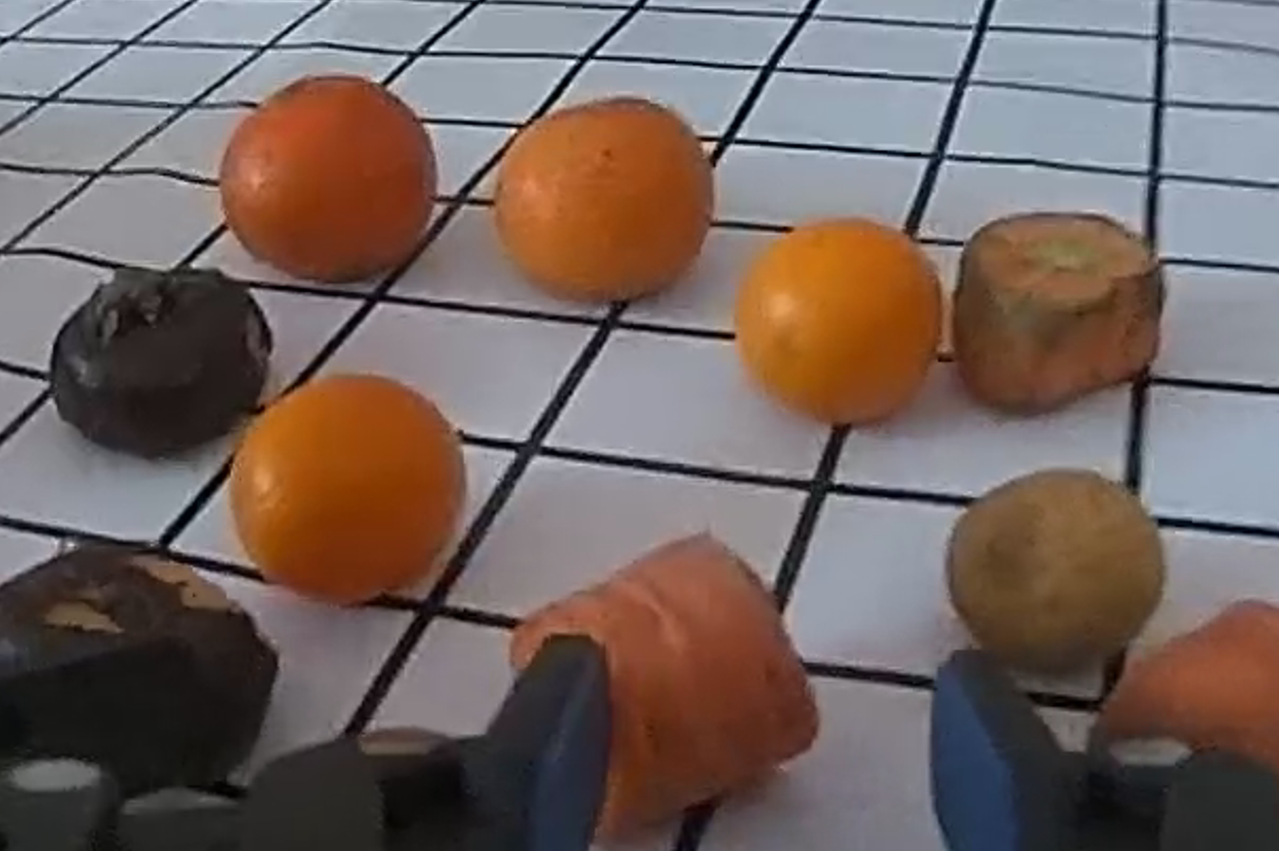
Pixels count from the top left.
- Would it be false to say the carrot chunk is to the right of the small brownish round fruit @ column 1053, row 568 from the camera's view?
- yes
- If this photo were printed on clear film and viewed from the front, would the carrot chunk be on the right or left of the small brownish round fruit @ column 1053, row 568?
- left
